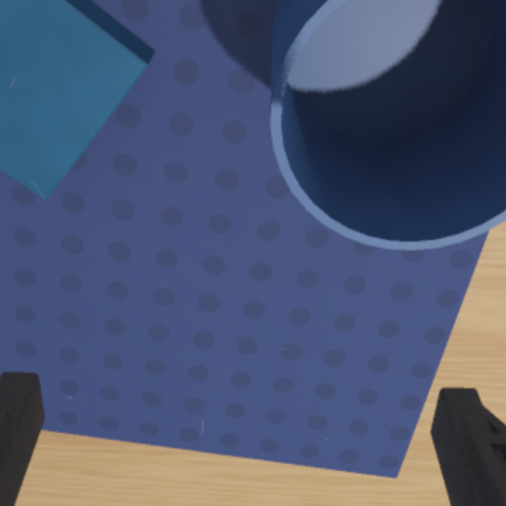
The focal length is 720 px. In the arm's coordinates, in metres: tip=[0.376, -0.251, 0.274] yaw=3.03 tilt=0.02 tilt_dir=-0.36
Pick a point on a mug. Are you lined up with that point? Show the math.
Mug: pixel (420, 113)
Spot straight below the gripper: (259, 80)
Gap right in the image: about 0.067 m
Gap up in the image: about -0.011 m
Image right, in the arm's axes = (cos(yaw), sin(yaw)) = (cos(3.03), sin(3.03)) = (-0.994, 0.111)
Image up, in the arm's axes = (-sin(yaw), cos(yaw)) = (-0.111, -0.994)
Move = gap right * image right + gap up * image up = 0.067 * (-0.994, 0.111) + (-0.011) * (-0.111, -0.994) = (-0.065, 0.018) m
Goal = tip + move = (0.376, -0.251) + (-0.065, 0.018) = (0.311, -0.233) m
Distance to move = sqrt((-0.065)^2 + 0.018^2) = 0.067 m
Lined up (within 0.02 m)? 0.067 >= 0.02, so no
